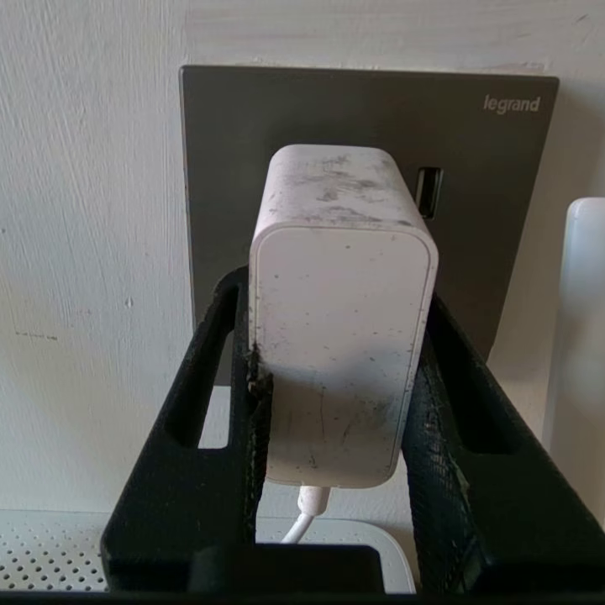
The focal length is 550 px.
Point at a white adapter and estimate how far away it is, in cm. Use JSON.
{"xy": [344, 249], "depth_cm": 8.6}
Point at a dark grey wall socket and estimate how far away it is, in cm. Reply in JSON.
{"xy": [456, 123], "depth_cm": 13.4}
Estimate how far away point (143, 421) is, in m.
0.19
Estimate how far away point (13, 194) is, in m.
0.15
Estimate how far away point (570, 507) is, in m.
0.07
